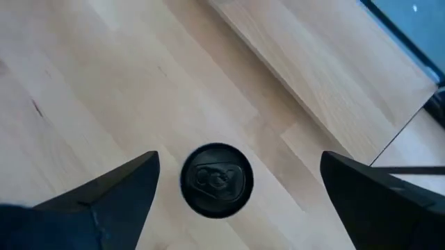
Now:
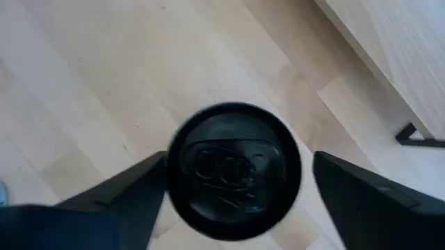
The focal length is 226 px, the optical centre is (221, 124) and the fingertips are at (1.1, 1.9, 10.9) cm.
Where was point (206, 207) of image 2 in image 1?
[202, 202]
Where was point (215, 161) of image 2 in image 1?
[207, 174]
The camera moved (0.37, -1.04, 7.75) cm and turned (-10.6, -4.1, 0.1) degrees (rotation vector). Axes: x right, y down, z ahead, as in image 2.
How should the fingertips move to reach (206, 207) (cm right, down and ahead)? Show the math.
Match in image 1: (202, 202)
Lens distortion: small
Corrected for the turn = (202, 202) rotated by (10.6, 4.1, -0.1) degrees = (219, 157)
Parallax in y = 157 − 207 = -50 px
Pixels from centre = 157 − 124 = 33 px
Depth = (focal length × move down − pixels from centre × move ahead) / parallax = (226 × (-1.04) − 33 × 7.75) / (-50) = (-235.04 − 255.75) / (-50) = -490.79 / (-50) = 9.8 cm
Right of the camera = (x − centre x) × depth / focal length = (206 − 221) × 9.8 / 226 = -0.7 cm
Down from the camera = (y − centre y) × depth / focal length = (207 − 124) × 9.8 / 226 = 3.6 cm
Offset = (right, down, depth) − fingertips = (-0.7, 3.6, 9.8) − (1.1, 1.9, 10.9) = (-1.8, 1.7, -1.1) cm
Between the fingers? maybe
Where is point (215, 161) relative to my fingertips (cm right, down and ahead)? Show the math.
Match in image 1: (207, 174)
Lens distortion: small
Corrected for the turn = (207, 174) rotated by (10.6, 4.1, -0.1) degrees = (223, 131)
Parallax in y = 131 − 161 = -30 px
Pixels from centre = 131 − 124 = 7 px
Depth = (focal length × move down − pixels from centre × move ahead) / parallax = (226 × (-1.04) − 7 × 7.75) / (-30) = (-235.04 − 54.25) / (-30) = -289.29 / (-30) = 9.6 cm
Right of the camera = (x − centre x) × depth / focal length = (215 − 221) × 9.6 / 226 = -0.3 cm
Down from the camera = (y − centre y) × depth / focal length = (161 − 124) × 9.6 / 226 = 1.6 cm
Offset = (right, down, depth) − fingertips = (-0.3, 1.6, 9.6) − (1.1, 1.9, 10.9) = (-1.4, -0.3, -1.3) cm
Between the fingers? yes
